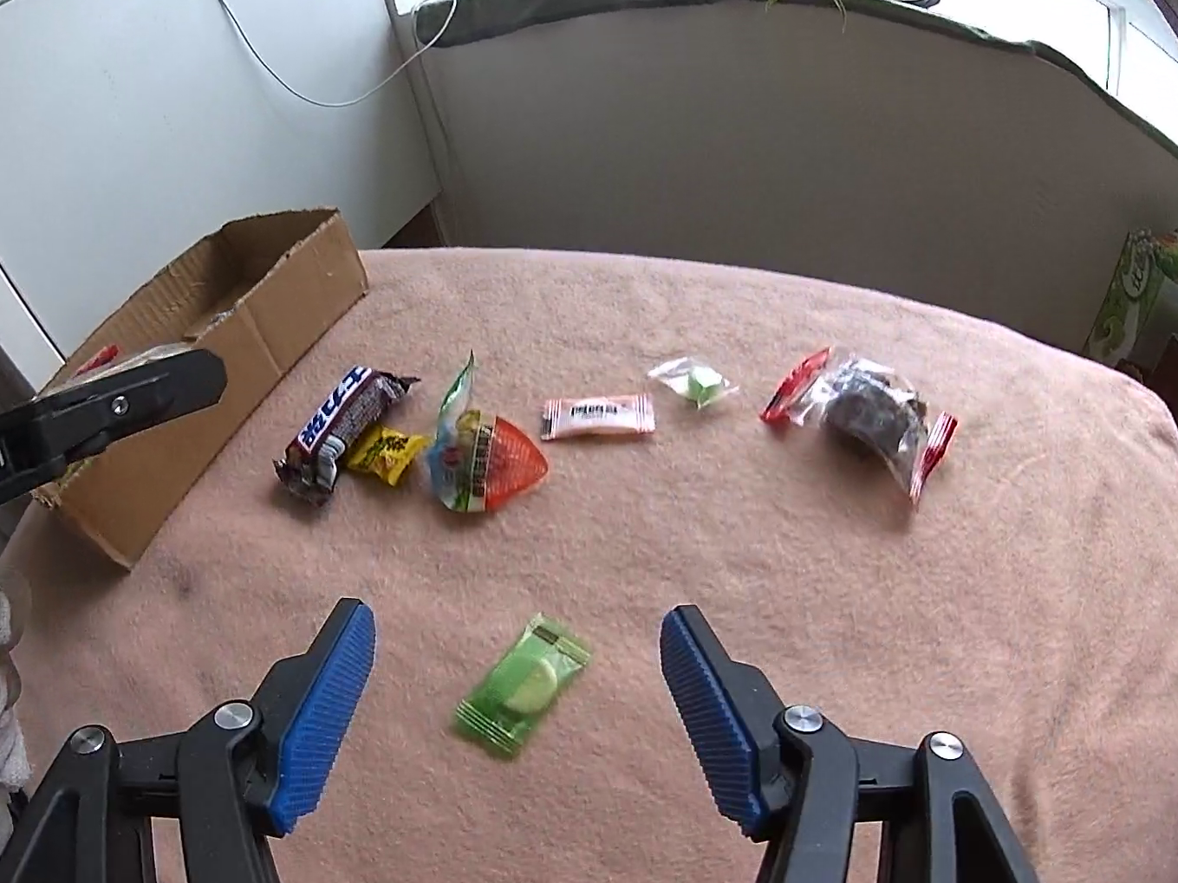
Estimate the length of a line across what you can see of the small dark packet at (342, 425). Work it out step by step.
Physical size ≈ 7.2 cm
Edge pixels: (292, 493), (382, 372)
Size in the image = √((382 - 292)² + (493 - 372)²) = 151 px
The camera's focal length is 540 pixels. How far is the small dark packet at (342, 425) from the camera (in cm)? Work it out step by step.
Distance from the camera = focal length × physical size / size in the image = 540 × 7.2 / 151 = 25.7 cm
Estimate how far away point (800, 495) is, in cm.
18.9
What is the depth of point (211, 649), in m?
0.192
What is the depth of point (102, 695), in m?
0.183
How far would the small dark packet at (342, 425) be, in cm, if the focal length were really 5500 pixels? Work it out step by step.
Distance from the camera = focal length × physical size / size in the image = 5500 × 7.2 / 151 = 262.3 cm
